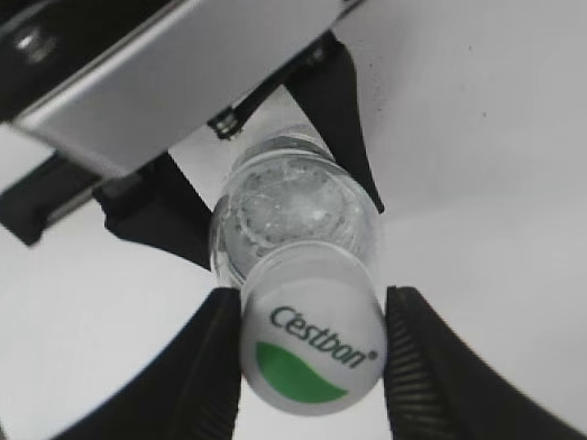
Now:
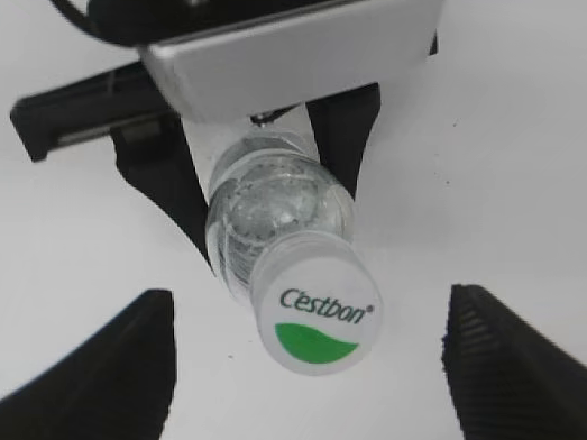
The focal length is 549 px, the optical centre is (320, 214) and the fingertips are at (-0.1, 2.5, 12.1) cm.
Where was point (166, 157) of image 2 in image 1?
[150, 201]
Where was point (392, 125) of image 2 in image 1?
[404, 70]
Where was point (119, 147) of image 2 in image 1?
[105, 206]
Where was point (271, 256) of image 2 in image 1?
[251, 282]
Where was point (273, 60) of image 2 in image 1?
[159, 80]
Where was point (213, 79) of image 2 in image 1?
[101, 128]
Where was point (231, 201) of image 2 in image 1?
[235, 218]
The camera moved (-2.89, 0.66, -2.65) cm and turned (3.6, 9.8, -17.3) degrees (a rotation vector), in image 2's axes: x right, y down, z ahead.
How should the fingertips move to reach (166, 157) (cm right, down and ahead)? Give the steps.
Match in image 1: (150, 201)
Lens distortion: small
Corrected for the turn = (150, 201) rotated by (-3.6, -9.8, 17.3) degrees = (50, 167)
Shift in x = 50 - 166 = -116 px
Pixels from centre = 50 - 320 = -270 px
Depth = (focal length × move right - pixels from centre × move ahead) / shift = (549 × (-2.89) - (-270) × (-2.65)) / (-116) = (-1586.61 - 715.5) / (-116) = -2302.11 / (-116) = 19.8 cm
Right of the camera = (x - centre x) × depth / focal length = (166 - 320) × 19.8 / 549 = -5.6 cm
Down from the camera = (y - centre y) × depth / focal length = (157 - 214) × 19.8 / 549 = -2.1 cm
Offset = (right, down, depth) - fingertips = (-5.6, -2.1, 19.8) - (-0.1, 2.5, 12.1) = (-5.5, -4.6, 7.7) cm
Is that point where the fingertips would close? no
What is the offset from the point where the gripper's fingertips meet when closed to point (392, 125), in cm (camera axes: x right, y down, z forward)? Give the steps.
Match in image 1: (404, 70)
Lens distortion: small
Corrected for the turn = (404, 70) rotated by (-3.6, -9.8, 17.3) degrees = (343, 125)
Shift in x = 343 - 392 = -49 px
Pixels from centre = 343 - 320 = 23 px
Depth = (focal length × move right - pixels from centre × move ahead) / shift = (549 × (-2.89) - 23 × (-2.65)) / (-49) = (-1586.61 - (-60.95)) / (-49) = -1525.66 / (-49) = 31.1 cm
Right of the camera = (x - centre x) × depth / focal length = (392 - 320) × 31.1 / 549 = 4.1 cm
Down from the camera = (y - centre y) × depth / focal length = (125 - 214) × 31.1 / 549 = -5.0 cm
Offset = (right, down, depth) - fingertips = (4.1, -5.0, 31.1) - (-0.1, 2.5, 12.1) = (4.2, -7.5, 19.0) cm
Is that point where the fingertips would close? no
